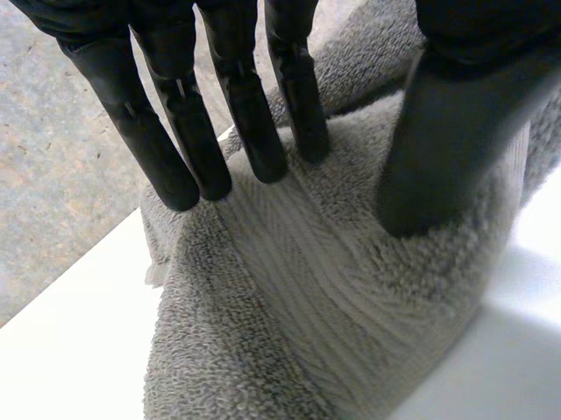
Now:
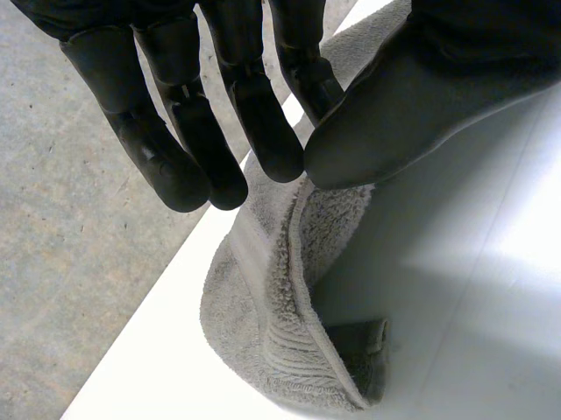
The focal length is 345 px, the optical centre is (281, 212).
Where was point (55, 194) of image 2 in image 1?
[25, 101]
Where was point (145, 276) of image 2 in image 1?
[109, 215]
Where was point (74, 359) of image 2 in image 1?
[10, 285]
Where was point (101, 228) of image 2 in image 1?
[70, 151]
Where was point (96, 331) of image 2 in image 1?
[42, 261]
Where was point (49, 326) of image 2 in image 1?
out of view
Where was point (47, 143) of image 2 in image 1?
[28, 41]
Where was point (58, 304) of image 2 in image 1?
[4, 221]
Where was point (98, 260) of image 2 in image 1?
[60, 185]
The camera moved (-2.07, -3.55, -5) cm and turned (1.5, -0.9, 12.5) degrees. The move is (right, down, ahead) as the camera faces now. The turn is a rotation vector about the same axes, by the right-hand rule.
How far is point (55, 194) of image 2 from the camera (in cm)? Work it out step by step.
Match in image 1: (25, 101)
Lens distortion: small
Corrected for the turn = (25, 101) rotated by (-1.5, 0.9, -12.5) degrees = (18, 168)
Parallax in x = 18 - 55 = -37 px
Pixels from centre = 18 - 281 = -263 px
Depth = (focal length * move right - pixels from centre * move ahead) / parallax = (345 * (-2.07) - (-263) * (-5)) / (-37) = (-714.15 - 1315) / (-37) = -2029.15 / (-37) = 54.8 cm
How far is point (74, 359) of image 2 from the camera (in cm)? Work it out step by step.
Match in image 1: (10, 285)
Lens distortion: small
Corrected for the turn = (10, 285) rotated by (-1.5, 0.9, -12.5) degrees = (39, 350)
Parallax in x = 39 - 74 = -35 px
Pixels from centre = 39 - 281 = -242 px
Depth = (focal length * move right - pixels from centre * move ahead) / parallax = (345 * (-2.07) - (-242) * (-5)) / (-35) = (-714.15 - 1210) / (-35) = -1924.15 / (-35) = 55.0 cm
